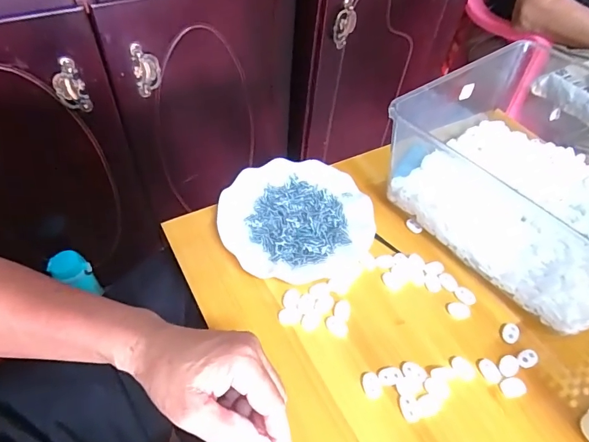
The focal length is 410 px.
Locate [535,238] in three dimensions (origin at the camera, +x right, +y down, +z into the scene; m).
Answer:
(0.288, 0.021, 0.486)

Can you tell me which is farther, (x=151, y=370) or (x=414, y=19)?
(x=414, y=19)

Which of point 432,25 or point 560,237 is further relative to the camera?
point 432,25

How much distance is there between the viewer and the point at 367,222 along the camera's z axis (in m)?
0.489

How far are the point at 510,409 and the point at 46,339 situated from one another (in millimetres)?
411

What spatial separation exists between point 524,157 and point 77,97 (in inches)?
26.16

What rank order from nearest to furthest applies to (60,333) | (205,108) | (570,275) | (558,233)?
1. (60,333)
2. (570,275)
3. (558,233)
4. (205,108)

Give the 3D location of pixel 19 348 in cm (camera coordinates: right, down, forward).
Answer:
(-22.7, 10.5, 33.6)

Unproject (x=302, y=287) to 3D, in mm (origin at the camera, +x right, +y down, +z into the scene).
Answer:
(8, 73, 441)

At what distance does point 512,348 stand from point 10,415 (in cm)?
48.5

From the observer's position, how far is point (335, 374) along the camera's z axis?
1.296ft

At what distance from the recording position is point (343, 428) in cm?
36.7

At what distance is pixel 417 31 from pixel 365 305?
26.79 inches

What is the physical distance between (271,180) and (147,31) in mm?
318

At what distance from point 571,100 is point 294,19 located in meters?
0.544

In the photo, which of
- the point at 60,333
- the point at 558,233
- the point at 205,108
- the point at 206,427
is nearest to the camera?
the point at 206,427

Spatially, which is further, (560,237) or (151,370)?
(560,237)

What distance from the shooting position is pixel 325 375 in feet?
1.297

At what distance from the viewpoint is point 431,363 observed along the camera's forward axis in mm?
405

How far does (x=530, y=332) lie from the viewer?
0.433 metres

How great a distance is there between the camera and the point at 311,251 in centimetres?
46.5

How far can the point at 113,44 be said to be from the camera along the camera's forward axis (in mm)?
598

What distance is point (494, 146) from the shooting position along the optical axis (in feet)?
1.918
